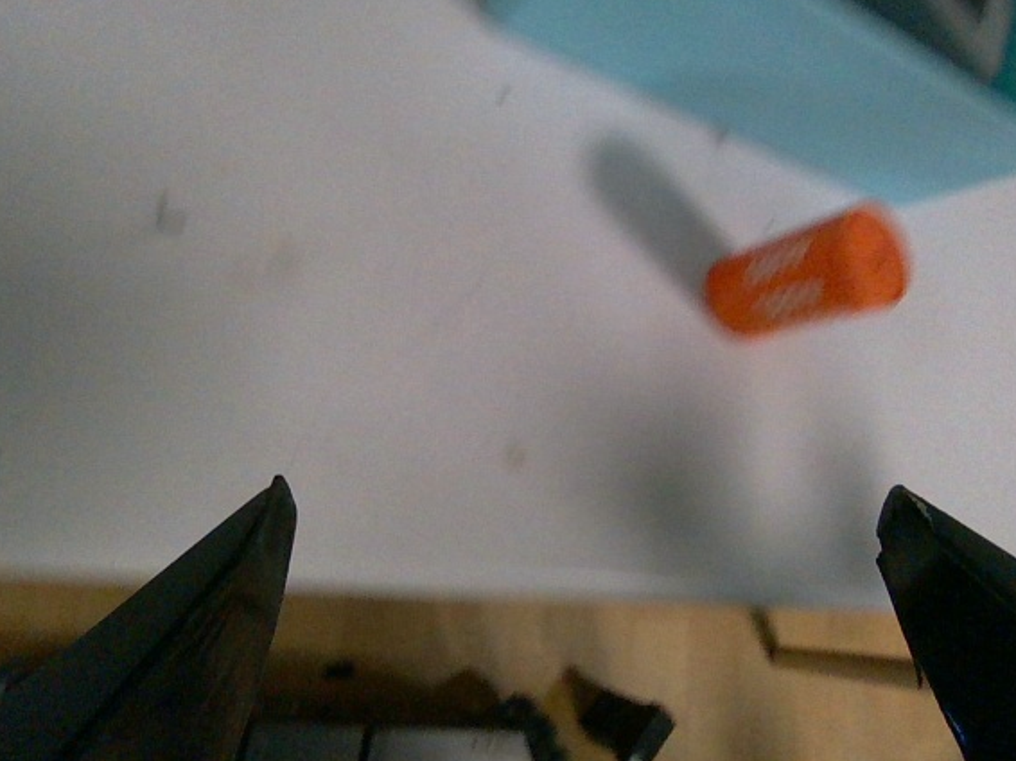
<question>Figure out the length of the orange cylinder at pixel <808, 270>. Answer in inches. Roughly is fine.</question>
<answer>It measures roughly 4 inches.</answer>
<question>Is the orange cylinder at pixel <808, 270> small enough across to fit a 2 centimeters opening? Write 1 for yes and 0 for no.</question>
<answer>0</answer>
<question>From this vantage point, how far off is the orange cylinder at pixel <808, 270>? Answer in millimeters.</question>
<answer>It's about 305 millimeters away.</answer>
